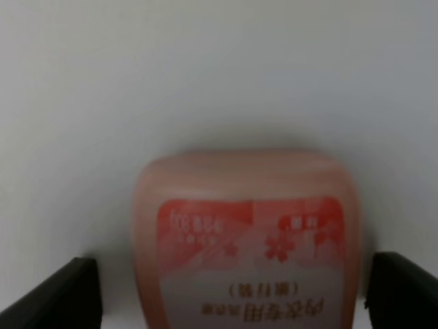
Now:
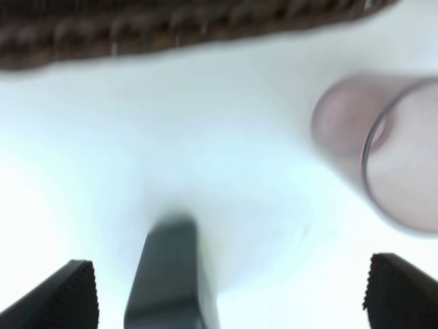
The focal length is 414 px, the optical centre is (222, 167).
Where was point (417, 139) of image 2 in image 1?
out of view
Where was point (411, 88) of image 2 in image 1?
out of view
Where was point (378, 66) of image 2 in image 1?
out of view
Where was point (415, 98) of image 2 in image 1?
out of view
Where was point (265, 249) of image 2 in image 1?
out of view
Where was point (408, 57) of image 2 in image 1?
out of view
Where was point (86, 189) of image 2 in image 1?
out of view
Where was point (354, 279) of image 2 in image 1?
out of view
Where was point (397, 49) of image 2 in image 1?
out of view
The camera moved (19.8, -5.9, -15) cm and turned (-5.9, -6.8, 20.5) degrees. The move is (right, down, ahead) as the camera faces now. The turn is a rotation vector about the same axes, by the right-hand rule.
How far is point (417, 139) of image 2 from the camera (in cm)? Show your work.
Match in image 1: out of view, so can't triangulate
Depth ≈ 25.7 cm
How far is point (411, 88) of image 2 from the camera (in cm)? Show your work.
Match in image 1: out of view, so can't triangulate
Depth ≈ 24.7 cm
